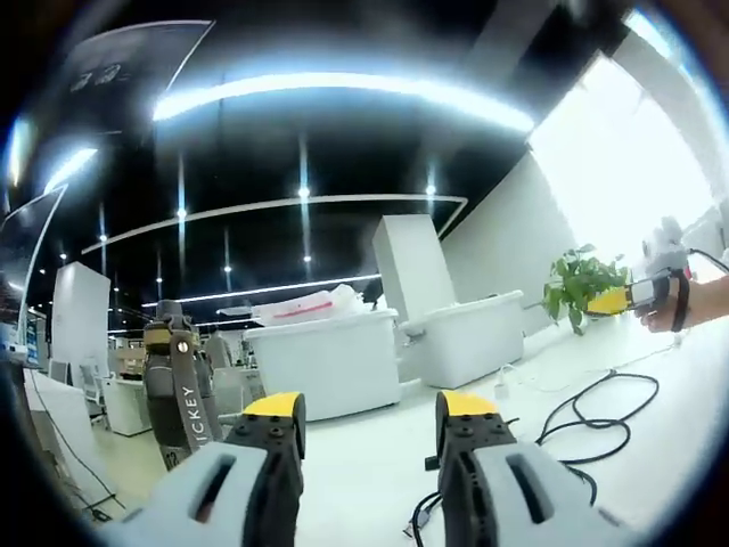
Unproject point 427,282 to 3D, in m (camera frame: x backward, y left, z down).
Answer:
(-3.064, -0.719, 0.064)

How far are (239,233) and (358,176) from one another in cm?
201.5

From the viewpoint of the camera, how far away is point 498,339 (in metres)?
0.690

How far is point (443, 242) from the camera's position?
4612 millimetres

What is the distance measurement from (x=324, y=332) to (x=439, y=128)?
2522mm

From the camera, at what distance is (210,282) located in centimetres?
412.7

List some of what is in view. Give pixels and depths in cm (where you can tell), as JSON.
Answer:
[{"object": "dark bottle", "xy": [178, 382]}, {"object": "white desk", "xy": [376, 467], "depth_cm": 26.7}, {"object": "black data cable", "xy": [600, 401]}, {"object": "potted plant", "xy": [581, 285]}]

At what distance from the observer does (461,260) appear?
403.1 cm

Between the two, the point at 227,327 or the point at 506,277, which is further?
the point at 227,327

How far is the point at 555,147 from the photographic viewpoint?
6.019ft

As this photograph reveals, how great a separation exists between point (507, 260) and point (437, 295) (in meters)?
1.138

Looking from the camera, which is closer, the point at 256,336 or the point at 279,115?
the point at 256,336

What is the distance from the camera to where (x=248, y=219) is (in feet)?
10.078

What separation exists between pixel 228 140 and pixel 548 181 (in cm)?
355.2

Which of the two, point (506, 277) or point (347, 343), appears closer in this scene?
point (347, 343)

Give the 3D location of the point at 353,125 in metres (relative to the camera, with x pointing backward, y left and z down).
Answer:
(-2.066, 0.188, -1.522)

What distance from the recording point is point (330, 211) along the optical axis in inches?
132.13

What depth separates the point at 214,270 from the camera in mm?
3911
